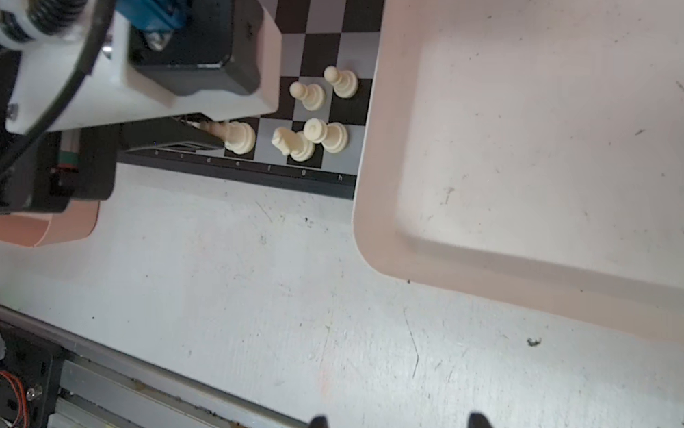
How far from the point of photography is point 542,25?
0.236 metres

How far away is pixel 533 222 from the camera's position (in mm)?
236

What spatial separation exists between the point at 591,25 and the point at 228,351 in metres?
0.303

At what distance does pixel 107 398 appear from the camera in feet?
1.333

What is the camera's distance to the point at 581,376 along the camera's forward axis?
0.224m

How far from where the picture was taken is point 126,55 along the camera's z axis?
0.138 metres

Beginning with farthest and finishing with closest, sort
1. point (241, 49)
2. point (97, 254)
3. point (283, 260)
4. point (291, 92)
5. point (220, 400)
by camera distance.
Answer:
point (97, 254) > point (220, 400) > point (283, 260) > point (291, 92) > point (241, 49)

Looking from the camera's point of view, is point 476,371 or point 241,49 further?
point 476,371

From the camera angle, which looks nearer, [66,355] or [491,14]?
[491,14]

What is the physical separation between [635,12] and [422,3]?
11.9cm

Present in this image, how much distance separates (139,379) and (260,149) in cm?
20.4

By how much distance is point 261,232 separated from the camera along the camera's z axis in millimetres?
335

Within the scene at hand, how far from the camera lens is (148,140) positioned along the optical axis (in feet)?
0.700

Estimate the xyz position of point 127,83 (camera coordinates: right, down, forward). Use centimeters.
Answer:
(-6.1, -3.6, 13.9)

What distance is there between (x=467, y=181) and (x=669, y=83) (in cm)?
11.1

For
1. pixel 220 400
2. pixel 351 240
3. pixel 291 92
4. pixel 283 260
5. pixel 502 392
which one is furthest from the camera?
pixel 220 400

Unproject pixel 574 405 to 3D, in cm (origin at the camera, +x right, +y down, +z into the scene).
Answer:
(11.7, 8.9, 22.5)

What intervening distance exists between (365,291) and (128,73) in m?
0.188

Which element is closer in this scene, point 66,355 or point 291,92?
point 291,92

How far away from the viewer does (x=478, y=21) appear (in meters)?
0.256

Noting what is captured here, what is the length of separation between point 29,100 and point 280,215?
0.578 ft

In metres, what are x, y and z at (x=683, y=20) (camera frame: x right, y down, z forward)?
(0.168, -0.088, 0.202)

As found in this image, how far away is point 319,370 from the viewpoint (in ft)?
0.999
